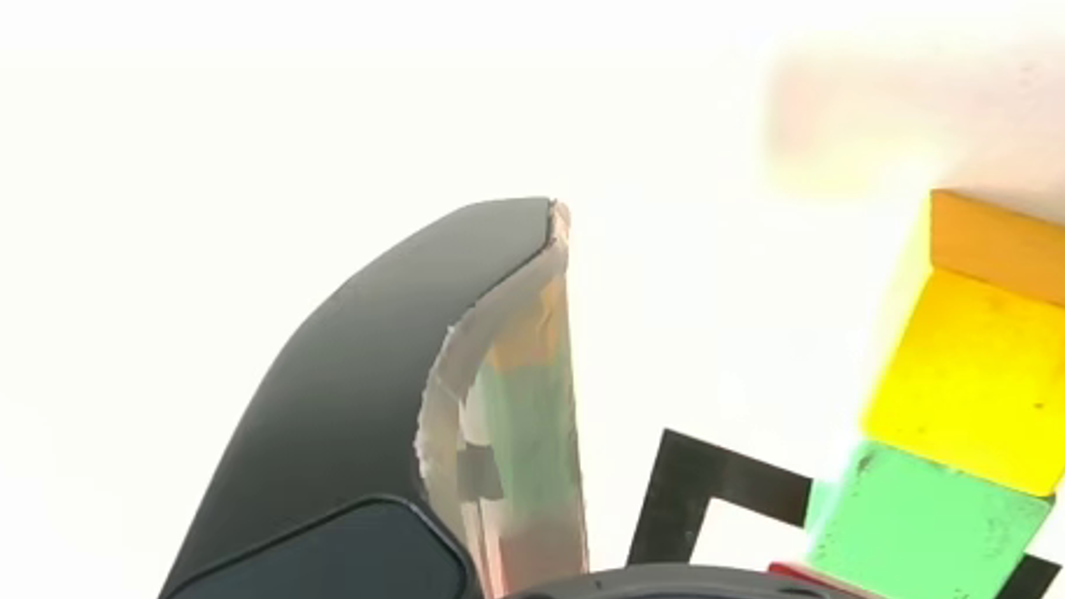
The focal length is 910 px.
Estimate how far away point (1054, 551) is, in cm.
22.7
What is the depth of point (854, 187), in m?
0.203
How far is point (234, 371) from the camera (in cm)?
30.4
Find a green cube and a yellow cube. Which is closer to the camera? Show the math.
Green cube: pixel (924, 534), depth ≈ 19.3 cm
Yellow cube: pixel (1026, 325), depth ≈ 16.2 cm
Compare the depths: 16.2 < 19.3
Answer: yellow cube
